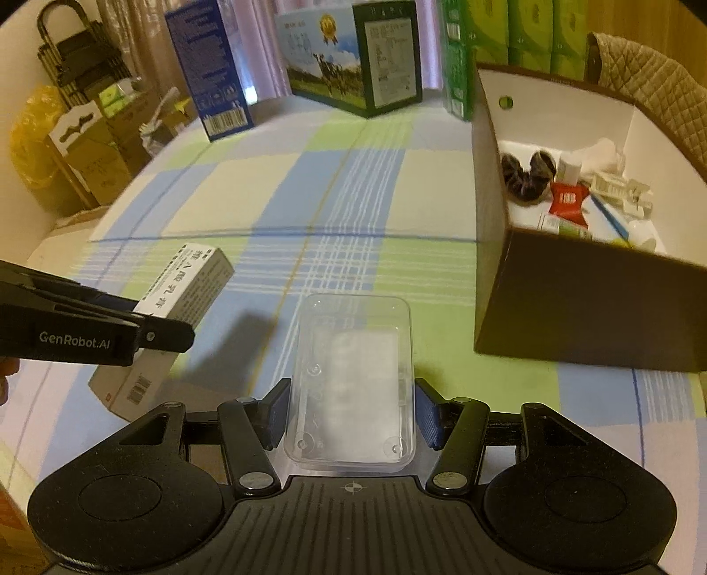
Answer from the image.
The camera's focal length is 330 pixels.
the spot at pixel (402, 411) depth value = 12cm
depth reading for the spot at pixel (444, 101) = 47cm
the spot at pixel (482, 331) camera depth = 20cm
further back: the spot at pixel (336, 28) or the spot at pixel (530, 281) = The spot at pixel (336, 28)
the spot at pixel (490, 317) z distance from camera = 19cm
